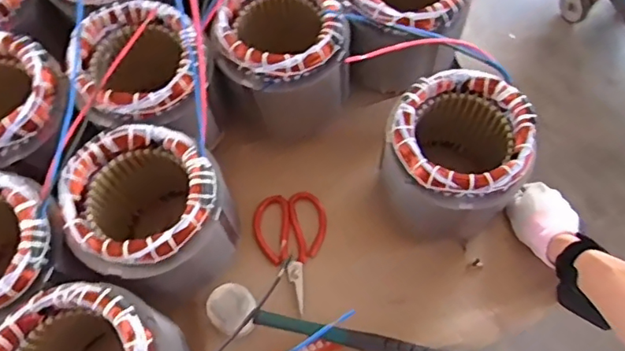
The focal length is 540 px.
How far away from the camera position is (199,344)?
2.003ft

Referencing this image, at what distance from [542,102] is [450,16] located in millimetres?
1164

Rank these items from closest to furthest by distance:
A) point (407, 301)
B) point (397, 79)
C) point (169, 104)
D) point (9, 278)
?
1. point (9, 278)
2. point (169, 104)
3. point (407, 301)
4. point (397, 79)

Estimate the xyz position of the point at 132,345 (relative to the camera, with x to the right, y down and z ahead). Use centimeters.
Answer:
(-15.1, 14.3, 46.3)

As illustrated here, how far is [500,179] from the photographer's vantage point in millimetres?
511

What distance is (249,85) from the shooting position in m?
0.600

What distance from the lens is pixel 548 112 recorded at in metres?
1.620

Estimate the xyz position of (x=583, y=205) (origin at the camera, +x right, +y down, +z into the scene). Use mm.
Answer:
(789, 88, 1521)

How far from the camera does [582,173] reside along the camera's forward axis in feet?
5.097

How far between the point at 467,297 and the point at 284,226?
0.231 metres

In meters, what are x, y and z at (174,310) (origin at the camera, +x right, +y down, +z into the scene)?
(-0.150, 0.148, 0.598)

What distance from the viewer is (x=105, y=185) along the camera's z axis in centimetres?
56.8

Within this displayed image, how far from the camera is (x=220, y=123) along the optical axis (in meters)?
0.686

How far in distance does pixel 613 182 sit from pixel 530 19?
1.918ft

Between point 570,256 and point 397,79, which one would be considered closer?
point 570,256

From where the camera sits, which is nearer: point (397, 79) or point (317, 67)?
point (317, 67)

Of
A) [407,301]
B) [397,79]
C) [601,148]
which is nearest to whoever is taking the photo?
[407,301]

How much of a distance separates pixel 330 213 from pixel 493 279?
231 millimetres

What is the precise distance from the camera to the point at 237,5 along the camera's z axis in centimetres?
62.0

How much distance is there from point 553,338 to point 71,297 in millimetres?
1158

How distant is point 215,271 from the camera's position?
1.983ft

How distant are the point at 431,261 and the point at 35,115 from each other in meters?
0.453
